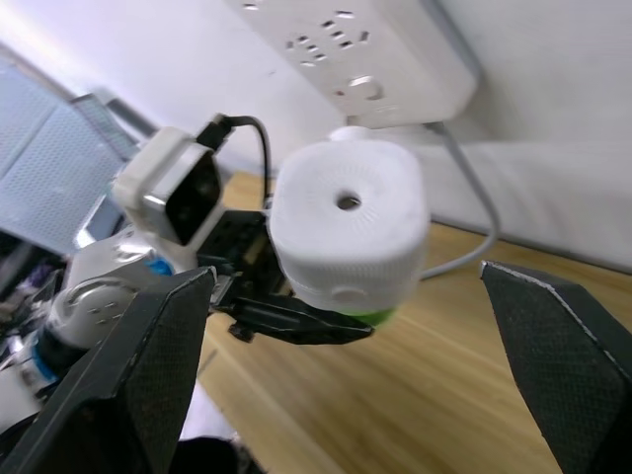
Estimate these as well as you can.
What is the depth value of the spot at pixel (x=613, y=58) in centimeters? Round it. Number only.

15

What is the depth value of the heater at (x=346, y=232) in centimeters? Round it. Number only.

12

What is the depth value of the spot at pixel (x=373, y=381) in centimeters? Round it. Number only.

34

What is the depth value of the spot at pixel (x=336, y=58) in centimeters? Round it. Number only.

21

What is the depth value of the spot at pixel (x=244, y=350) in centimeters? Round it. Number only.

46

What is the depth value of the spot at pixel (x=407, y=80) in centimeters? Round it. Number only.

20

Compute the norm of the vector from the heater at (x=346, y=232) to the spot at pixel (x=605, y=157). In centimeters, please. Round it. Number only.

17

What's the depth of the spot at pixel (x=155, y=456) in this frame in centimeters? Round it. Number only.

7

